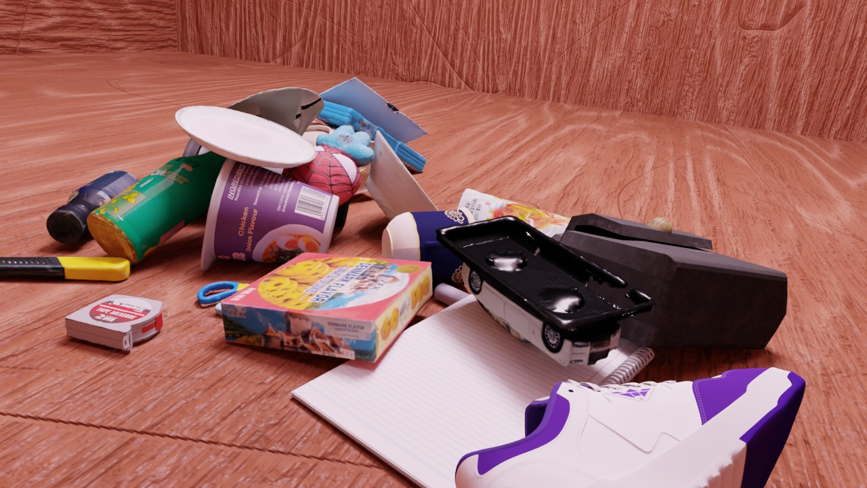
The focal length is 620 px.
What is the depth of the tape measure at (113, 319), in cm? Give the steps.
Opposite edges: (67, 315), (161, 328)
True span ≈ 8.0 cm
Span in pixels = √((161 − 67)² + (328 − 315)²) = 95 px
Depth = focal length × true span / span in pixels = 620 × 8.0 / 95 = 52.2 cm
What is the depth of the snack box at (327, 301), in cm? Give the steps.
Opposite edges: (225, 300), (415, 314)
True span ≈ 17.5 cm
Span in pixels = √((415 − 225)² + (314 − 300)²) = 191 px
Depth = focal length × true span / span in pixels = 620 × 17.5 / 191 = 56.8 cm
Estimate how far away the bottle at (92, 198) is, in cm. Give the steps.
Opposite edges: (55, 240), (124, 171)
True span ≈ 11.7 cm
Span in pixels = √((124 − 55)² + (240 − 171)²) = 98 px
Depth = focal length × true span / span in pixels = 620 × 11.7 / 98 = 74.0 cm
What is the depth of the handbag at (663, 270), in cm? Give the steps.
Opposite edges: (560, 242), (788, 290)
True span ≈ 23.4 cm
Span in pixels = √((788 − 560)² + (290 − 242)²) = 233 px
Depth = focal length × true span / span in pixels = 620 × 23.4 / 233 = 62.3 cm
